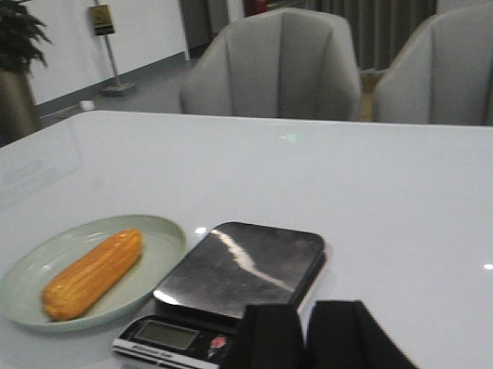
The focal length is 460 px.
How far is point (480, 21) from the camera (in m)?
1.045
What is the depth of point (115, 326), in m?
0.454
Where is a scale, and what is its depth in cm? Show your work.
Position in the image: (246, 264)
Edge pixels: (150, 368), (294, 231)
Apparent span = sqrt((294 - 150)^2 + (368 - 231)^2) = 199 px
Real span ≈ 20.1 cm
Depth = focal length * real span / apparent span = 460 * 20.1 / 199 = 46.5 cm
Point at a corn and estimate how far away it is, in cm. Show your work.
Position in the image: (74, 290)
Edge pixels: (47, 313), (140, 233)
Apparent span = sqrt((140 - 47)^2 + (313 - 233)^2) = 123 px
Real span ≈ 12.8 cm
Depth = focal length * real span / apparent span = 460 * 12.8 / 123 = 47.9 cm
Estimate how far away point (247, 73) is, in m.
1.250
